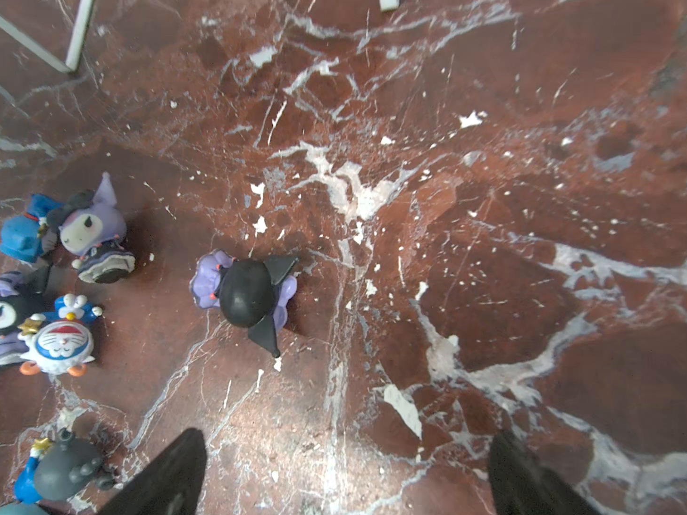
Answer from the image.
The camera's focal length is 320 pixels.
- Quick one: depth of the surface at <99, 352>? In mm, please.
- Roughly 217 millimeters.
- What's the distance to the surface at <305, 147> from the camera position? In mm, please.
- Close to 214 millimeters.
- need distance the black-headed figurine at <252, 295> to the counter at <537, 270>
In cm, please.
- Around 14.9 centimeters.
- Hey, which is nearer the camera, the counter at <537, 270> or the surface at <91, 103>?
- Going with the counter at <537, 270>.
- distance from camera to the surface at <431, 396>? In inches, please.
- 6.5 inches.
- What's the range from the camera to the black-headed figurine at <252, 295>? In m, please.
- It's roughly 0.166 meters from the lens.
